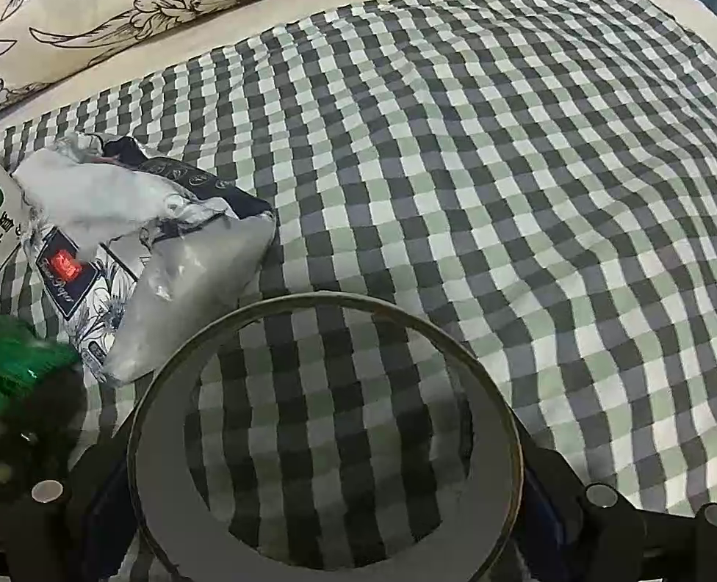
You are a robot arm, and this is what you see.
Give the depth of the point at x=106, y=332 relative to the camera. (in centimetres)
14.8 centimetres, roughly.
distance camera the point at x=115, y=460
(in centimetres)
Maybe 8.2 centimetres.
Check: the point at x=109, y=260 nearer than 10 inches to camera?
Yes.
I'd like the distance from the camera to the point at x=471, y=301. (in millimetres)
Somewhere near 157 millimetres.
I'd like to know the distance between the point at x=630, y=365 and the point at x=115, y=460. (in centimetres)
roughly 14.9 centimetres
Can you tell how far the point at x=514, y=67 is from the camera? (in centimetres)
Around 21.7 centimetres.
